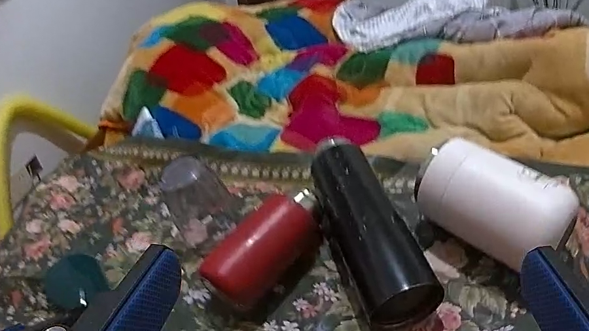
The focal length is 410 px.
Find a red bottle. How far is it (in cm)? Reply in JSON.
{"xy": [262, 255], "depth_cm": 32.1}
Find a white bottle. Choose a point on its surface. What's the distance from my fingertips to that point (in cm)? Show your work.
Where the fingertips would meet: pixel (350, 249), depth ~ 12.9 cm
White bottle: pixel (497, 203), depth ~ 30.4 cm
Ahead = object depth - fingertip depth = 30.4 - 12.9 = 17.5 cm
Right of the fingertips ~ 11.8 cm
Down from the fingertips ~ 1.5 cm
Straight-line distance = sqrt(ahead**2 + right**2 + down**2) = sqrt(17.5**2 + 11.8**2 + 1.5**2) = 21.2 cm
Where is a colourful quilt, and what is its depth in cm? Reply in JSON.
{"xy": [360, 91], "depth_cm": 79.6}
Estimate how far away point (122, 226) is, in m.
0.441
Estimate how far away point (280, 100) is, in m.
0.849
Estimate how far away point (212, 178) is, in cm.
38.8
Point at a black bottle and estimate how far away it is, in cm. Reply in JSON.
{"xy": [372, 235], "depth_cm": 31.1}
